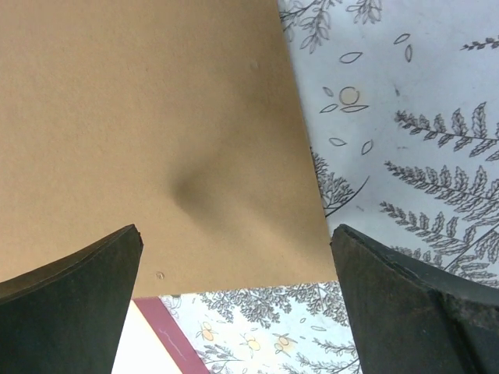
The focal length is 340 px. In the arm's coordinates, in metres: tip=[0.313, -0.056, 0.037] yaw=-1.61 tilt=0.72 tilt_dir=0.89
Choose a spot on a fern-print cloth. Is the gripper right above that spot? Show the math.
Fern-print cloth: at (429, 77)
Going straight down, the gripper lands at: (261, 211)
Error right in the image ≈ 0.058 m
Error up in the image ≈ 0.066 m
Image right, in the arm's axes = (cos(yaw), sin(yaw)) = (cos(-1.61), sin(-1.61)) = (-0.039, -0.999)
Image up, in the arm's axes = (-sin(yaw), cos(yaw)) = (0.999, -0.039)
Move = error right × image right + error up × image up = 0.058 × (-0.039, -0.999) + 0.066 × (0.999, -0.039) = (0.064, -0.061) m
New position = tip + move = (0.313, -0.056) + (0.064, -0.061) = (0.377, -0.117) m
Length of the move = √(0.064² + (-0.061)²) = 0.088 m
Lined up (within 0.02 m)? 0.088 ≥ 0.02, so no
